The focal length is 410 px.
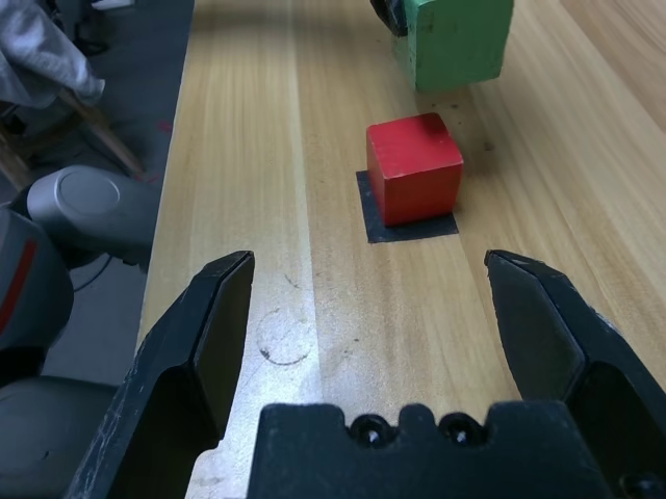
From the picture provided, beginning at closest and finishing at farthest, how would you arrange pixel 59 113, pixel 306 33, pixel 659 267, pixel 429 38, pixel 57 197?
pixel 429 38 < pixel 659 267 < pixel 306 33 < pixel 57 197 < pixel 59 113

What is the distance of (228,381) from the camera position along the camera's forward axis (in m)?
0.100

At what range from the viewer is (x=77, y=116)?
1.225 meters

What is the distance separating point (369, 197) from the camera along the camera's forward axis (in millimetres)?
241

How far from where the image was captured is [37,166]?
140.5 cm

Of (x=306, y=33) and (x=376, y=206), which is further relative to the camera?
(x=306, y=33)

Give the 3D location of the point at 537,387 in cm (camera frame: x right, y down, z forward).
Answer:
(4.8, 3.1, 9.2)

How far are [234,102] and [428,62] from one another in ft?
0.560

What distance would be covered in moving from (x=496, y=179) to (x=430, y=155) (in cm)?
6.1

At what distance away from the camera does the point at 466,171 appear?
0.247 metres

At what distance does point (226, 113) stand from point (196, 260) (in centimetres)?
12.6

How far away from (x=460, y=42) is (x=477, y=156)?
0.299 ft

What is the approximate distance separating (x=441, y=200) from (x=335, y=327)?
0.089m

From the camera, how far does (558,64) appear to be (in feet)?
0.972

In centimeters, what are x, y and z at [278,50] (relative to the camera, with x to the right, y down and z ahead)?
(-3.9, -16.6, 33.8)

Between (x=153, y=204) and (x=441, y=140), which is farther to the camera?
(x=153, y=204)

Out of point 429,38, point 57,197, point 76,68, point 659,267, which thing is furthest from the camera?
point 76,68

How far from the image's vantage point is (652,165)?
23.5cm

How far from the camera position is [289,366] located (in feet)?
0.619

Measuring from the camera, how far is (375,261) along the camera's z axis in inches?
8.51

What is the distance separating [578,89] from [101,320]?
1.148 m

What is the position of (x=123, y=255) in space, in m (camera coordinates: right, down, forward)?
(-0.235, 0.007, 0.471)
